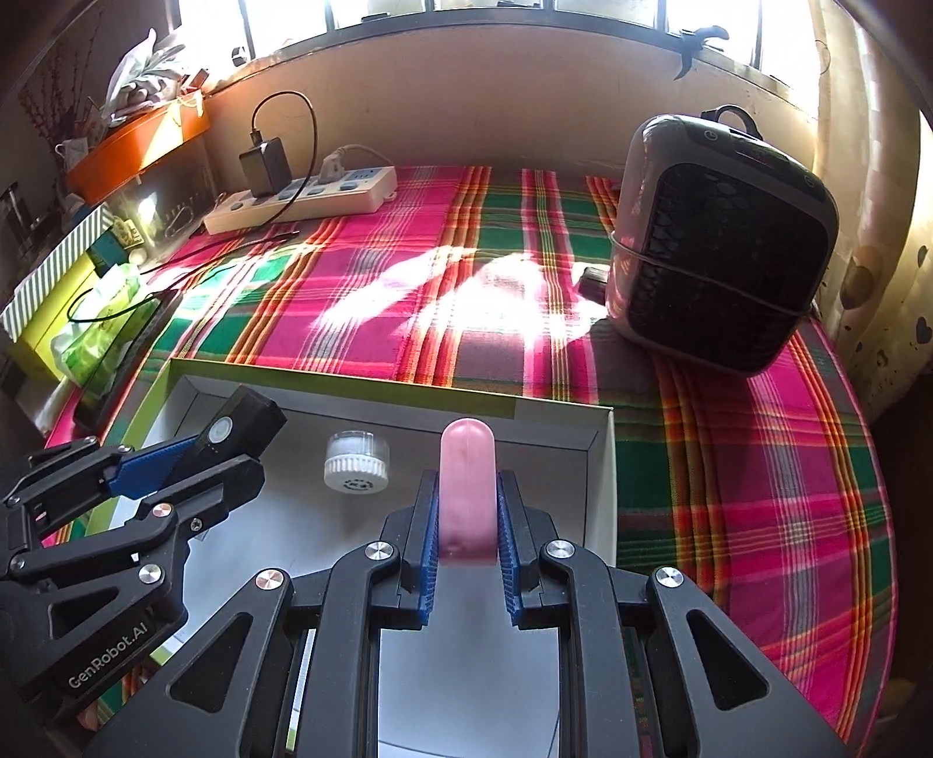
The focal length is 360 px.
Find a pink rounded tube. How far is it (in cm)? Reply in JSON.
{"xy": [467, 522], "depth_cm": 10.2}
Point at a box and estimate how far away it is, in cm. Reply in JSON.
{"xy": [467, 685], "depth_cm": 10.1}
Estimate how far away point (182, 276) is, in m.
0.29
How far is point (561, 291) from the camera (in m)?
0.22
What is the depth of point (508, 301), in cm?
21.8
